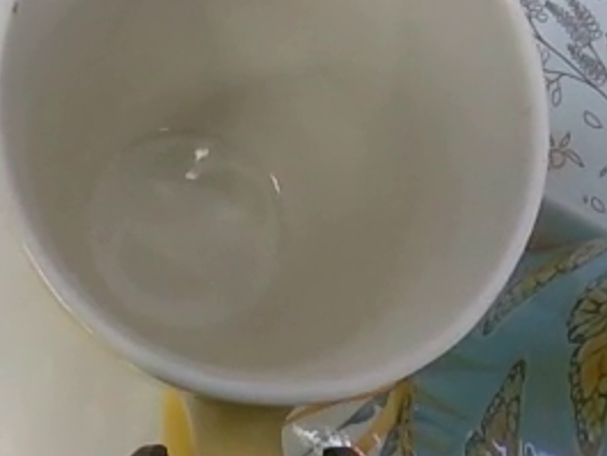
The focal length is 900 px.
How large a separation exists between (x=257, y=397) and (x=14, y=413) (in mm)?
114

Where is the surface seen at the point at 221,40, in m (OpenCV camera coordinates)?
(-0.015, -0.033, 0.165)

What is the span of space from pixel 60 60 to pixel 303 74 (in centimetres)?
4.9

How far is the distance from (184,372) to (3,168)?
0.034 meters

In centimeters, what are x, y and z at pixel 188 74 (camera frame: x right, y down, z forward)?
(-2.2, -2.9, 17.5)

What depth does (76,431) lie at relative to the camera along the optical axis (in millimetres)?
212

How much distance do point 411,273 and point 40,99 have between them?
64 millimetres

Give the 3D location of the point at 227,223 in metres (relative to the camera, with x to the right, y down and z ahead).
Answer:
(-0.017, -0.001, 0.197)

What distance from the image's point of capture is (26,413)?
20.9 cm

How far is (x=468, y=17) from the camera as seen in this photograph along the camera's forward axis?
140 mm

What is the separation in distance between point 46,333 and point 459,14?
0.410ft

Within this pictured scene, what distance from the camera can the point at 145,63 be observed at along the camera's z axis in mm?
164

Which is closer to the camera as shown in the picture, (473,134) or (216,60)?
(473,134)

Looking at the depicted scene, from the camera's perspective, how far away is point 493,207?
135 millimetres

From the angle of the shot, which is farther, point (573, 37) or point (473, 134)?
point (573, 37)

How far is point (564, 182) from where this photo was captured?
0.848 ft

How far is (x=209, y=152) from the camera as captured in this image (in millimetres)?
196

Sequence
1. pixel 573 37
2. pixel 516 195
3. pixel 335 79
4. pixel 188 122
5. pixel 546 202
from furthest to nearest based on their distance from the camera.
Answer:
pixel 573 37 > pixel 546 202 > pixel 188 122 > pixel 335 79 > pixel 516 195

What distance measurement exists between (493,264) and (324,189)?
62mm

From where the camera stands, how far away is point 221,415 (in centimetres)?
13.3

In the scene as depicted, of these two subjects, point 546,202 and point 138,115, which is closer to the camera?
point 138,115

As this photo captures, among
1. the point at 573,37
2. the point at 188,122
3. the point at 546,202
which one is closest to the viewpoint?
the point at 188,122

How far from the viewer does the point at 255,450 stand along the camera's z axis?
13.3cm
